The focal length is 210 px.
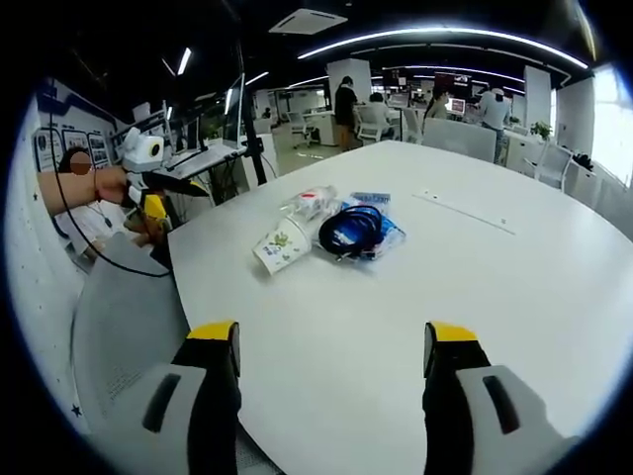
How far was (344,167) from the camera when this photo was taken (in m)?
0.75

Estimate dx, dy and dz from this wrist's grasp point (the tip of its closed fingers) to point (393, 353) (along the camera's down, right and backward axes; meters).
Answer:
(0.090, 0.066, -0.081)

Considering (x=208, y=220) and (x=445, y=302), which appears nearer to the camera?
(x=445, y=302)

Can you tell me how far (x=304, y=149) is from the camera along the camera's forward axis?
433.8 cm

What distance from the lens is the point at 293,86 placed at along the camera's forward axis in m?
4.86

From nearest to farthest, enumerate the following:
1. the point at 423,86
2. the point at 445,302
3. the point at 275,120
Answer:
the point at 445,302 < the point at 423,86 < the point at 275,120

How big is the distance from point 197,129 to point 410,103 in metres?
3.30

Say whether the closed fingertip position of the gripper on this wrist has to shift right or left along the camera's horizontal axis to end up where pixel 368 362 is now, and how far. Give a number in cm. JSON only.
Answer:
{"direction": "right", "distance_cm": 3.6}

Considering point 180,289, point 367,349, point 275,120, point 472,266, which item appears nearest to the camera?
point 367,349

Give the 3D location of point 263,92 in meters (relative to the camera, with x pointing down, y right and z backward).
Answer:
(-3.900, -1.797, -4.729)

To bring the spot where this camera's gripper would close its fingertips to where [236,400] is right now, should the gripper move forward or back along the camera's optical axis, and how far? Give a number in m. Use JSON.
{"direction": "back", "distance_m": 0.065}

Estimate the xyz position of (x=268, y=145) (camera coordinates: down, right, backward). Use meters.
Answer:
(-0.921, -0.636, -2.059)

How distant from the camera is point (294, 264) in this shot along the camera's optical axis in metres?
0.36

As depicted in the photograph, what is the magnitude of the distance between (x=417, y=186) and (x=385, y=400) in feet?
1.78

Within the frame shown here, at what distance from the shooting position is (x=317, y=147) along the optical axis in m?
4.32

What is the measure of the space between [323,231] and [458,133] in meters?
1.05

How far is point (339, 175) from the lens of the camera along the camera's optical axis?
68.7 cm

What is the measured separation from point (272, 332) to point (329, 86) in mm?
6253

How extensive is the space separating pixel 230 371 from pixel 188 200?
198.6cm

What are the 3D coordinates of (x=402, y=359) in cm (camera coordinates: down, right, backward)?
(15.0, 8.7, -20.0)

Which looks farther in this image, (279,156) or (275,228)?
(279,156)

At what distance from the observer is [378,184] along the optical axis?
59.4cm

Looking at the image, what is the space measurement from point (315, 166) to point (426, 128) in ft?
2.47

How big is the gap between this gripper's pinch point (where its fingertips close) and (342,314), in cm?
15.1

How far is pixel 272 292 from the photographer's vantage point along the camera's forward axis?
0.31 meters

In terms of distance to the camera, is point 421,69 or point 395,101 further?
point 421,69

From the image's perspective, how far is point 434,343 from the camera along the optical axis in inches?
3.13
